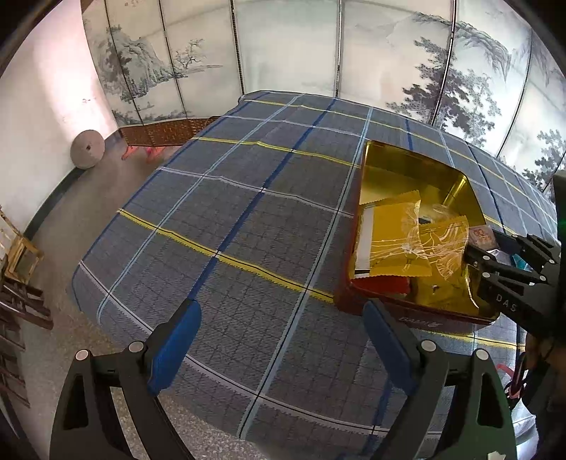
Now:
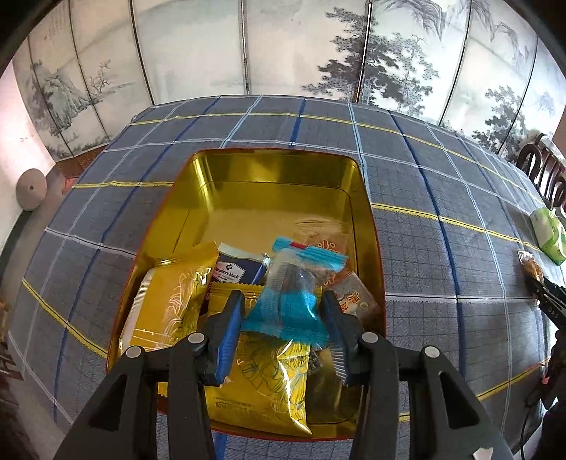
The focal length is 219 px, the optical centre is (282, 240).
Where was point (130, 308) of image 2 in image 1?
[356, 230]
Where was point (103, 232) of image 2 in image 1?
[264, 179]
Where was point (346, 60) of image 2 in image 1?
[427, 87]
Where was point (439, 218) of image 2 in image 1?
[503, 226]
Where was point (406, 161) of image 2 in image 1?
[482, 184]
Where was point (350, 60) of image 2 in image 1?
[430, 87]
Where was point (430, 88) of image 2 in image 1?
[492, 124]
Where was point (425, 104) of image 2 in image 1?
[487, 138]
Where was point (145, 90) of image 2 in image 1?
[237, 75]
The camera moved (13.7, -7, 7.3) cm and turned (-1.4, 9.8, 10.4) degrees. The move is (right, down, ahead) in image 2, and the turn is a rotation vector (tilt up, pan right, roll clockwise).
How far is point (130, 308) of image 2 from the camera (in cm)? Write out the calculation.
Match in image 1: (356, 230)
Lens distortion: too large to triangulate
Depth ~ 12.1 cm
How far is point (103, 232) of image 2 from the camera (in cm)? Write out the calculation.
Match in image 1: (264, 179)
Lens distortion: too large to triangulate
Depth ~ 20.8 cm
